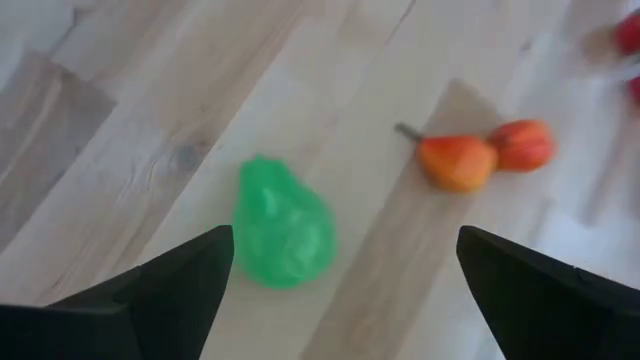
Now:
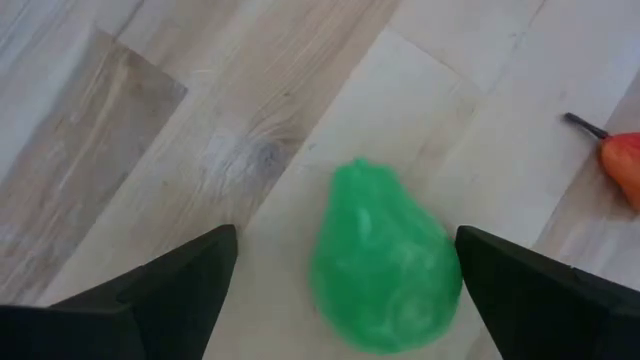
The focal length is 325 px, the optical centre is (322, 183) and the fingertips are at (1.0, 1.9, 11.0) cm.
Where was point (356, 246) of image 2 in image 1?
[262, 215]
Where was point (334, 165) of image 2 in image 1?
[238, 160]
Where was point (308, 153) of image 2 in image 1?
[218, 152]
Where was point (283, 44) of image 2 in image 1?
[197, 68]
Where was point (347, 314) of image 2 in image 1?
[258, 264]
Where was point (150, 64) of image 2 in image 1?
[82, 80]
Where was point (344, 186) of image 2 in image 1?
[249, 174]
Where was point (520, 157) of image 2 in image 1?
[367, 153]
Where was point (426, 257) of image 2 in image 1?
[311, 218]
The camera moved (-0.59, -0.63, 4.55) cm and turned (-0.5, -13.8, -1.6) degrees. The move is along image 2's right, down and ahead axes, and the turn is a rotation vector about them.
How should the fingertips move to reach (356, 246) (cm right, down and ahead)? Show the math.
In image 1: (262, 215)
Lens distortion: small
With the camera's turn undone = (262, 215) rotated by (0.5, 13.8, 1.6) degrees = (340, 211)
Disparity in y = 211 − 246 = -35 px
Pixels from centre = 211 − 183 = 28 px
Depth = (focal length × move down − pixels from centre × move ahead) ÷ disparity = (325 × (-0.63) − 28 × 4.55) ÷ (-35) = (-204.75 − 127.4) ÷ (-35) = -332.15 ÷ (-35) = 9.5 cm
Right of the camera = (x − centre x) × depth ÷ focal length = (356 − 322) × 9.5 ÷ 325 = 1.0 cm
Down from the camera = (y − centre y) × depth ÷ focal length = (246 − 183) × 9.5 ÷ 325 = 1.8 cm
Offset = (right, down, depth) − fingertips = (1.0, 1.8, 9.5) − (1.0, 1.9, 11.0) = (0.0, -0.1, -1.5) cm
Between the fingers? yes
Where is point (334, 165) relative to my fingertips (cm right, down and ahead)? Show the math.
In image 1: (238, 160)
Lens distortion: small
With the camera's turn undone = (238, 160) rotated by (0.5, 13.8, 1.6) degrees = (319, 157)
Disparity in x = 319 − 334 = -15 px
Pixels from centre = 319 − 322 = -3 px
Depth = (focal length × move right − pixels from centre × move ahead) ÷ disparity = (325 × (-0.59) − (-3) × 4.55) ÷ (-15) = (-191.75 − (-13.65)) ÷ (-15) = -178.1 ÷ (-15) = 11.9 cm
Right of the camera = (x − centre x) × depth ÷ focal length = (334 − 322) × 11.9 ÷ 325 = 0.4 cm
Down from the camera = (y − centre y) × depth ÷ focal length = (165 − 183) × 11.9 ÷ 325 = -0.7 cm
Offset = (right, down, depth) − fingertips = (0.4, -0.7, 11.9) − (1.0, 1.9, 11.0) = (-0.6, -2.6, 0.9) cm
Between the fingers? no
